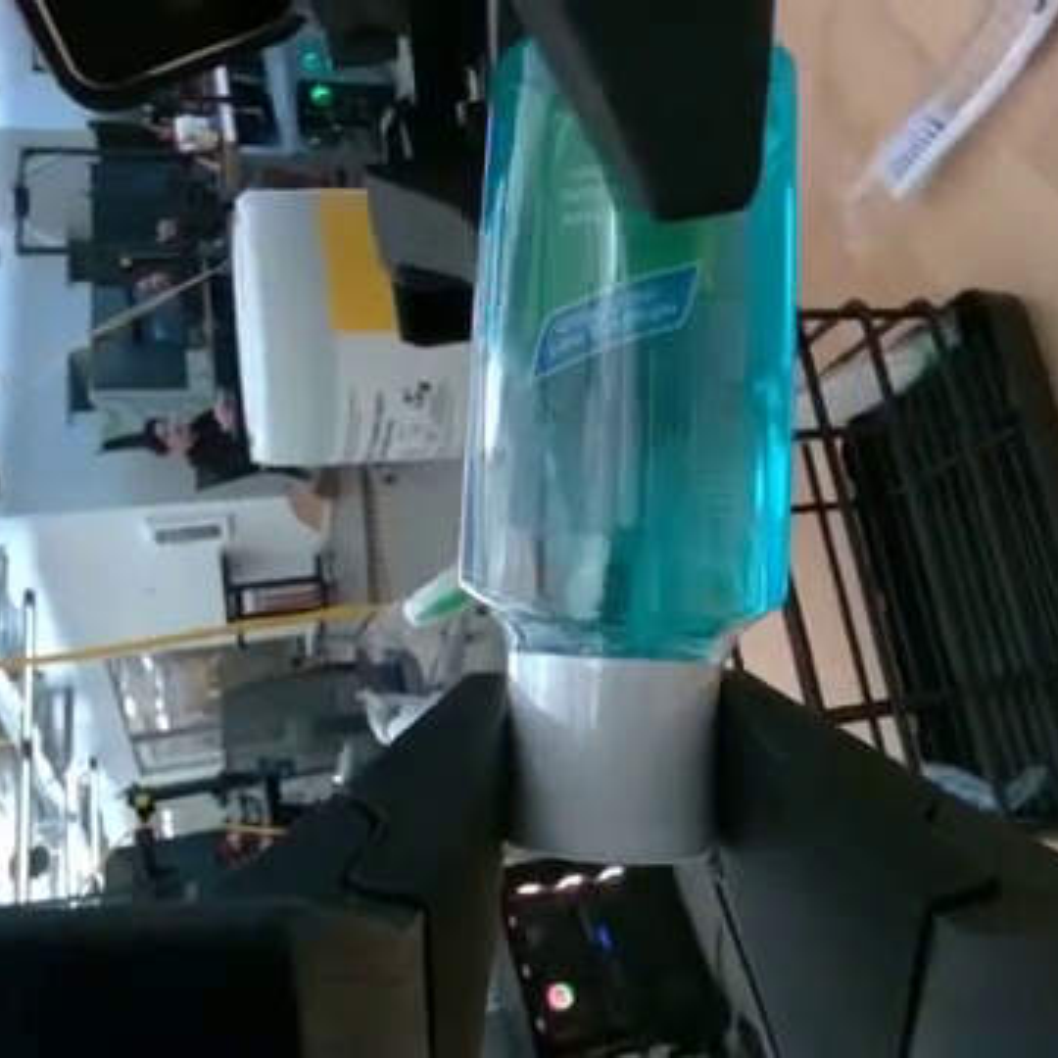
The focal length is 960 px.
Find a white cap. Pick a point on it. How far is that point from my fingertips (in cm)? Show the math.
Where the fingertips would meet: at (604, 705), depth: about 11.0 cm
White cap: at (609, 715), depth: about 9.2 cm
Ahead = object depth - fingertip depth = 9.2 - 11.0 = -1.8 cm
Right of the fingertips: about -0.1 cm
Down from the fingertips: about -0.2 cm
Distance = sqrt(ahead^2 + right^2 + down^2) = sqrt((-1.8)^2 + (-0.1)^2 + (-0.2)^2) = 1.8 cm
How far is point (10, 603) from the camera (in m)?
4.846
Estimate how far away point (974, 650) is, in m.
0.282
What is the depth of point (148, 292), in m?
4.318
